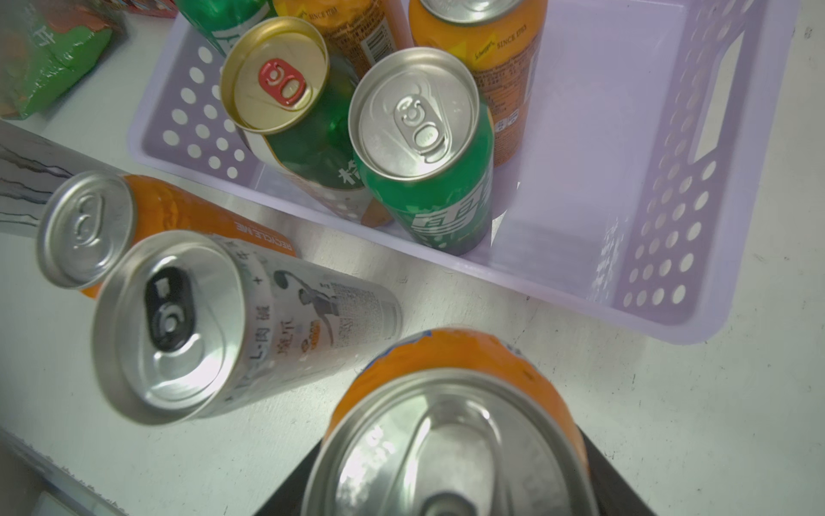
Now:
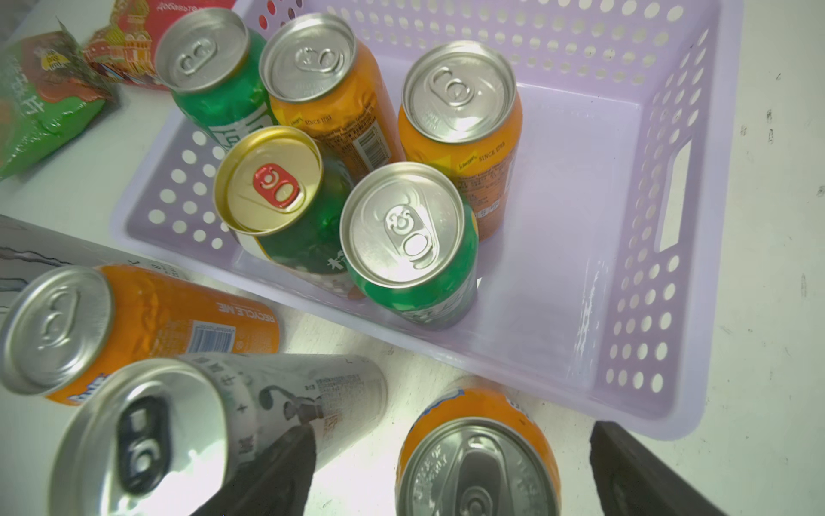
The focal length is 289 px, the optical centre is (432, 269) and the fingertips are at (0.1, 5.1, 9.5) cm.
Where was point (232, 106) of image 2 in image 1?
[233, 5]
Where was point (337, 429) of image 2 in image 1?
[353, 332]
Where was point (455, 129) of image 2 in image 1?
[471, 9]
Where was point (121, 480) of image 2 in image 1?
[152, 338]
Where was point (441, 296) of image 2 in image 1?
[454, 197]
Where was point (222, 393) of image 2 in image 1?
[238, 264]
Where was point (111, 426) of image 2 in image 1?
[140, 293]
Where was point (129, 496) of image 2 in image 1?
[161, 352]
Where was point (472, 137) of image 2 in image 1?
[491, 16]
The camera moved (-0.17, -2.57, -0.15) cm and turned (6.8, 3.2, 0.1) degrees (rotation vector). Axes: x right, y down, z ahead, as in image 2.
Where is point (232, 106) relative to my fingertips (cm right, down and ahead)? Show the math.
Same point in image 1: (233, 5)
Lens distortion: small, but non-square pixels can throw off triangulation
Depth by eye ~ 16.4 cm
Right of the camera ~ -11.4 cm
Down from the camera ~ -8.7 cm
Offset = (right, down, depth) - fingertips = (-11.4, -8.7, 16.4) - (0.1, 5.1, 9.5) = (-11.5, -13.8, 6.9) cm
Between the fingers? no
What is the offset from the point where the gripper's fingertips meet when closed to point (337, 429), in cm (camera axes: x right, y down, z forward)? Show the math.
Same point in image 1: (353, 332)
Lens distortion: small, but non-square pixels can throw off triangulation
Depth by eye ~ 13.8 cm
Right of the camera ~ -4.5 cm
Down from the camera ~ 7.2 cm
Offset = (right, down, depth) - fingertips = (-4.5, 7.2, 13.8) - (0.1, 5.1, 9.5) = (-4.6, 2.1, 4.3) cm
Between the fingers? no
